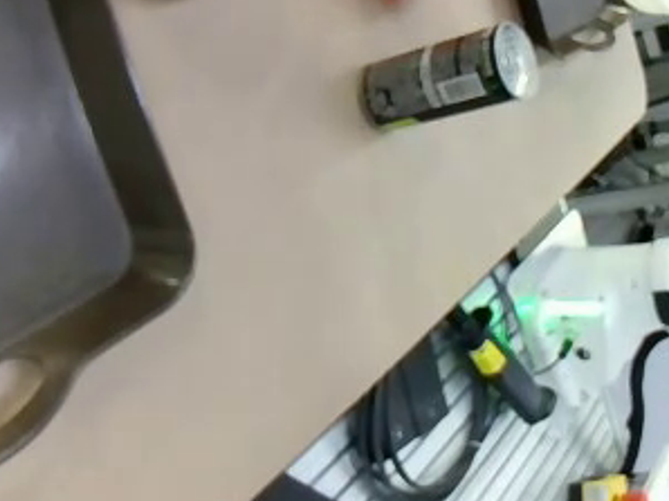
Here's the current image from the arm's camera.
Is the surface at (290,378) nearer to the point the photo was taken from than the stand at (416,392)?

yes

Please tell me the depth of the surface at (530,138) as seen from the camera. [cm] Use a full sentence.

Looking through the camera, the surface at (530,138) is about 75.9 centimeters away.

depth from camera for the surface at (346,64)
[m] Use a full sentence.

Along the camera's viewing axis, the surface at (346,64) is 0.553 meters out.

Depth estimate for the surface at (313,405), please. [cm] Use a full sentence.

The estimated depth of the surface at (313,405) from the camera is 49.3 centimeters.

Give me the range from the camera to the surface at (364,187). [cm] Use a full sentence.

The camera sees the surface at (364,187) at a depth of 55.5 centimeters.

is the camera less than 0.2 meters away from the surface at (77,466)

no

